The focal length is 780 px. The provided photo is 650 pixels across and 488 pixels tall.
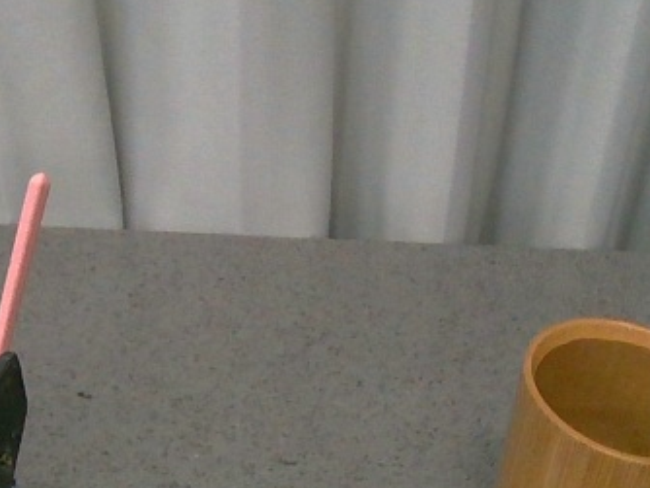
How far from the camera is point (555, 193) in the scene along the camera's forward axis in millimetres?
638

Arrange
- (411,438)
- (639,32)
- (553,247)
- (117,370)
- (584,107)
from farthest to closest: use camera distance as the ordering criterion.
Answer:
(553,247) → (584,107) → (639,32) → (117,370) → (411,438)

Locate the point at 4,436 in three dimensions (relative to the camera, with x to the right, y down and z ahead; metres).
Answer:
(-0.039, 0.023, 0.092)

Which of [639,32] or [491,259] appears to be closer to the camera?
[639,32]

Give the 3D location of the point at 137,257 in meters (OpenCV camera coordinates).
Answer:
(-0.148, 0.011, 0.603)

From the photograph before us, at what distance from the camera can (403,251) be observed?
0.629 metres

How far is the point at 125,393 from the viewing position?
0.484m

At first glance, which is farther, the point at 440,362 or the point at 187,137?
the point at 187,137

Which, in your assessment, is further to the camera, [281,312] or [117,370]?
[281,312]

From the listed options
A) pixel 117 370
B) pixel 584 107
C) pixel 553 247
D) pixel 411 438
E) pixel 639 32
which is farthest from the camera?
pixel 553 247

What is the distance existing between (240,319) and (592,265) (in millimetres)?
283

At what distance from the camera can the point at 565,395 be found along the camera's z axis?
0.371 m

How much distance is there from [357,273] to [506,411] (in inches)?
6.41

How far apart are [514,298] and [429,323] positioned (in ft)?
0.245

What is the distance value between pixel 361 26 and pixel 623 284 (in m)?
0.279

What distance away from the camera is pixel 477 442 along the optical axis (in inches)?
18.45

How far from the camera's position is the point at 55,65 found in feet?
1.802

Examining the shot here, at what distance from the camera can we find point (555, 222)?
0.650m

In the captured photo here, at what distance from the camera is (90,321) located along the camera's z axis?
0.538m

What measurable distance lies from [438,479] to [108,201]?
1.129 ft

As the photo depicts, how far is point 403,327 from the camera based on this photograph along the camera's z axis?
55.3 centimetres

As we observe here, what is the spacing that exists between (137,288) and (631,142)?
0.390 metres

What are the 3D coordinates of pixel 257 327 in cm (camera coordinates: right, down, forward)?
(-4.8, 5.8, 54.4)
